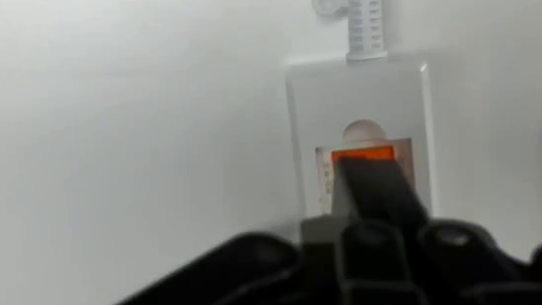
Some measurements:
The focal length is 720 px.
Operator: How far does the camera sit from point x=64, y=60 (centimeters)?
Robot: 28.4 cm
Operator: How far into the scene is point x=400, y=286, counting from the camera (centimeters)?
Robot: 10.7 cm
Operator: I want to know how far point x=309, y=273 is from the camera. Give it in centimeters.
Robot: 12.5 cm
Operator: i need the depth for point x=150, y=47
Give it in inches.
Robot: 11.1 in
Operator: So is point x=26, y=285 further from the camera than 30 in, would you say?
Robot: no
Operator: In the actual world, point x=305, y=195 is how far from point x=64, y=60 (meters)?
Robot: 0.112 m
